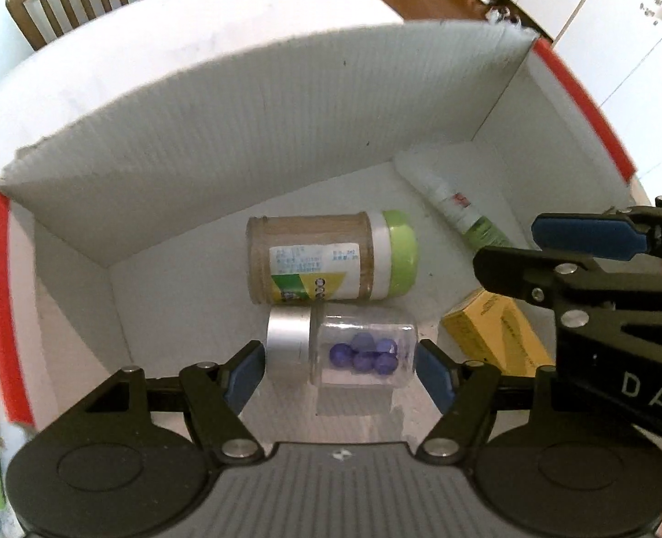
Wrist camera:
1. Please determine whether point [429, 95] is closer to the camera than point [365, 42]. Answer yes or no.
no
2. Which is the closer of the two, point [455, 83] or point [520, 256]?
It looks like point [520, 256] is nearer.
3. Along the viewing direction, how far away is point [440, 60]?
13.6cm, roughly.
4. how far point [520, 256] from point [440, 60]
Estimated: 10.0cm.
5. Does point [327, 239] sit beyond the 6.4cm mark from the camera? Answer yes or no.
yes
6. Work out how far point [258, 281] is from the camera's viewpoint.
About 14.9cm.
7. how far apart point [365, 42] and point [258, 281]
They're about 11.0cm apart.
